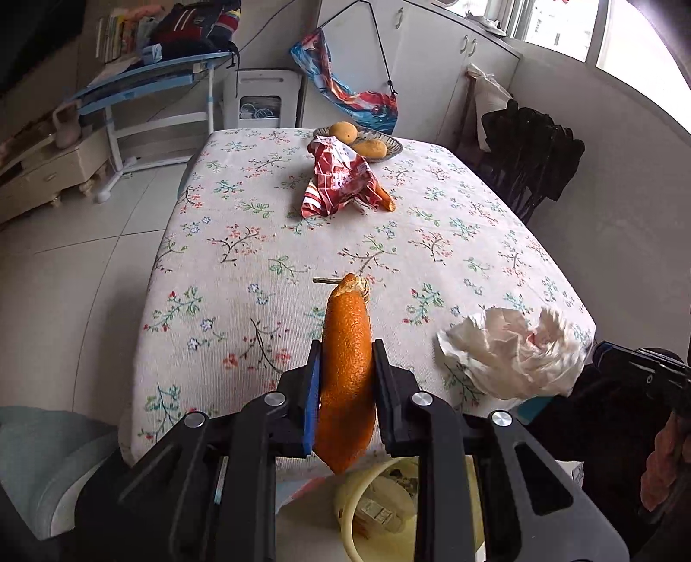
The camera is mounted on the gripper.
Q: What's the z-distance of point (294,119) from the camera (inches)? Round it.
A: 44 inches
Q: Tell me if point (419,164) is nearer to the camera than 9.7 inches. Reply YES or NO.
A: NO
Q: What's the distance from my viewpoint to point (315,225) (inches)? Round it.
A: 10 inches
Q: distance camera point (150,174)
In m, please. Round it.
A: 1.04 meters
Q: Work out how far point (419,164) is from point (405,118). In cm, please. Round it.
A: 107 centimeters
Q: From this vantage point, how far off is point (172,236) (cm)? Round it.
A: 22 centimeters
